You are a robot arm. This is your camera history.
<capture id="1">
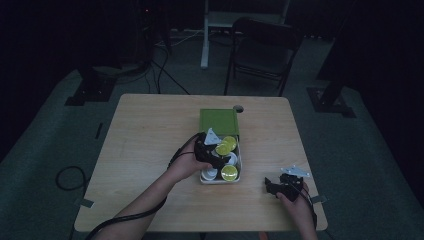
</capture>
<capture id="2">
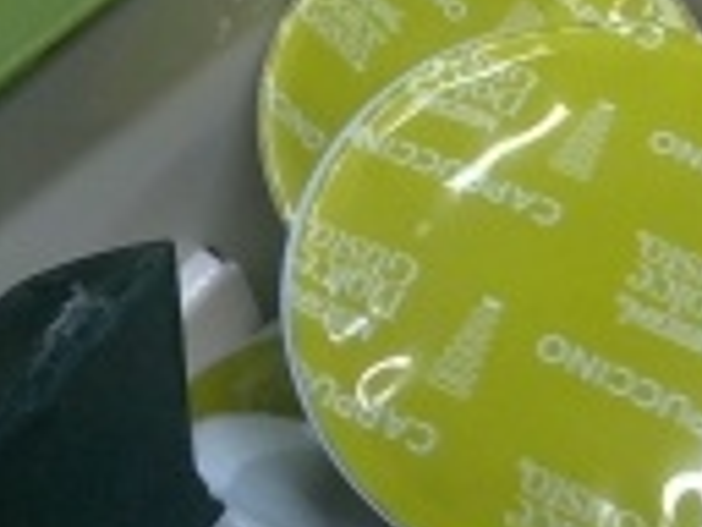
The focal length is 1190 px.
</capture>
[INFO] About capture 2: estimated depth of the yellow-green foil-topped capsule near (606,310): 9.5 centimeters
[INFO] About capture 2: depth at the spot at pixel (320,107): 13.6 centimeters
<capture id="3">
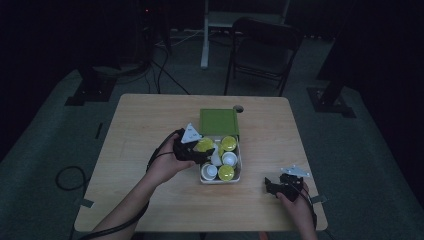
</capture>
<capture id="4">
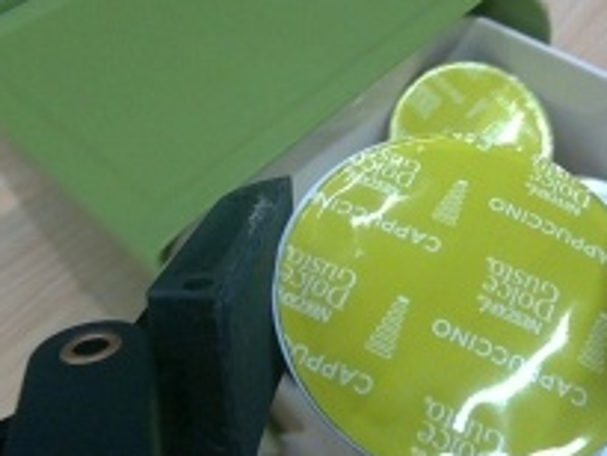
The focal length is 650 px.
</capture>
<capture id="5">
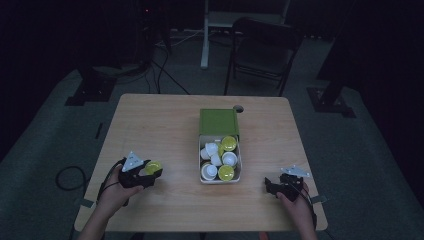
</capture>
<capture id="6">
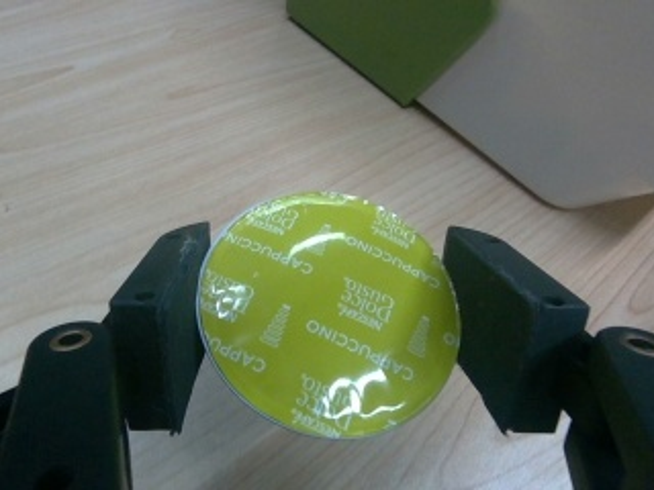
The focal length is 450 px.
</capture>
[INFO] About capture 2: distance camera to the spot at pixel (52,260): 12.9 centimeters
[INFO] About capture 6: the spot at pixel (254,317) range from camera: 8.0 centimeters
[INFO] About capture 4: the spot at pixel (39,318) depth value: 29.6 centimeters
